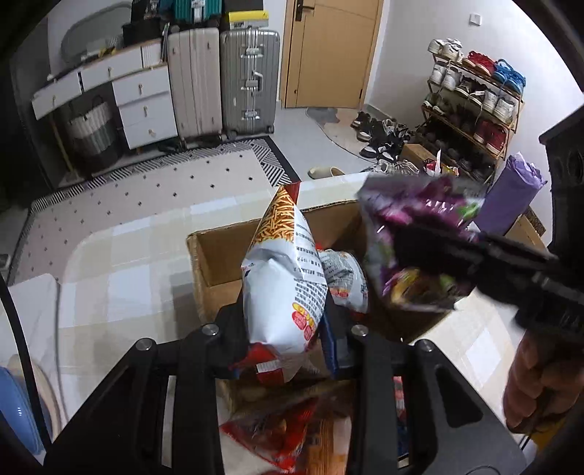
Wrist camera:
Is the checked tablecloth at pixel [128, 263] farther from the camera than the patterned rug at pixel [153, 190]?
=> nope
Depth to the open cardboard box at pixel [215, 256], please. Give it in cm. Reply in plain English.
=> The range from the camera to the open cardboard box at pixel [215, 256] is 26 cm.
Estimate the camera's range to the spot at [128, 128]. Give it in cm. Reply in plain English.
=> The spot at [128, 128] has a depth from the camera of 119 cm.
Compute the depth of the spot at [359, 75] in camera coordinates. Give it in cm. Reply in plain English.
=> The z-distance from the camera to the spot at [359, 75] is 201 cm.
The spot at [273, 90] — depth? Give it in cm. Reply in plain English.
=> From the lens, the spot at [273, 90] is about 135 cm away.
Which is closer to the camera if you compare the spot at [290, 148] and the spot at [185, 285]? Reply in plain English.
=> Depth-wise, of the spot at [290, 148] and the spot at [185, 285], the nearer is the spot at [185, 285].
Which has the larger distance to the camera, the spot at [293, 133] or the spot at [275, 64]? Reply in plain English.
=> Comparing the spot at [293, 133] with the spot at [275, 64], the object at greater depth is the spot at [293, 133].
